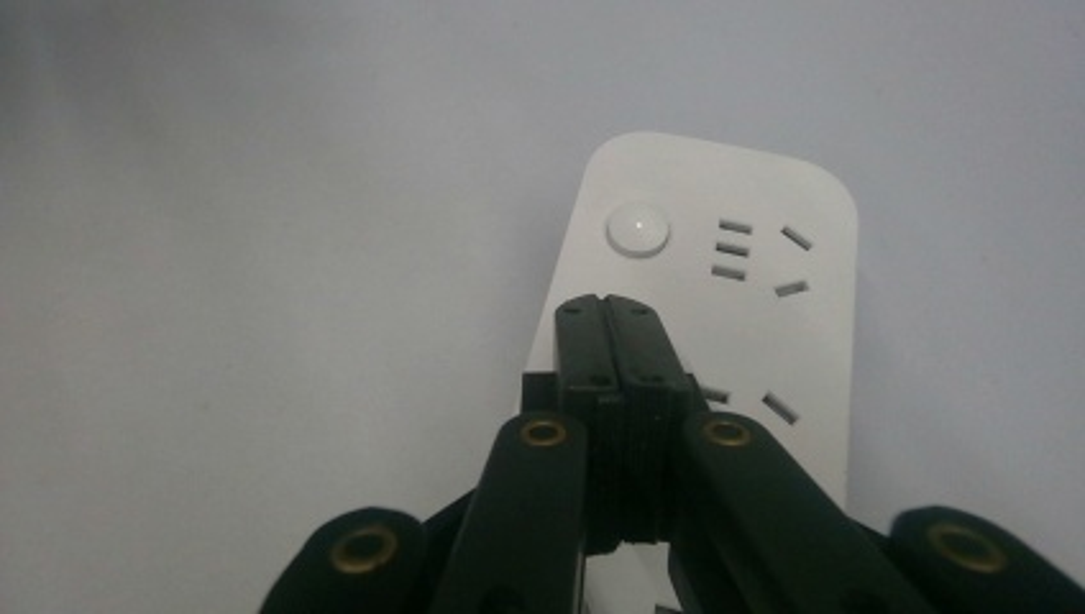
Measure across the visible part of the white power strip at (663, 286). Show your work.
Actual size ≈ 6.6 cm
Endpoints: (562, 256), (851, 342)
Size in pixels = sqrt((851 - 562)^2 + (342 - 256)^2) = 302 px
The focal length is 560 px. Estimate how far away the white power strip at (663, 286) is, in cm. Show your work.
Depth = focal length * actual size / size in pixels = 560 * 6.6 / 302 = 12.2 cm
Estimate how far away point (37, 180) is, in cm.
18.1
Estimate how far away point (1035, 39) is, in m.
0.20
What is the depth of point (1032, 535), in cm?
13.2
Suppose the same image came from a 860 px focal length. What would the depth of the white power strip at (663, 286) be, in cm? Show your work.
Depth = focal length * actual size / size in pixels = 860 * 6.6 / 302 = 18.8 cm
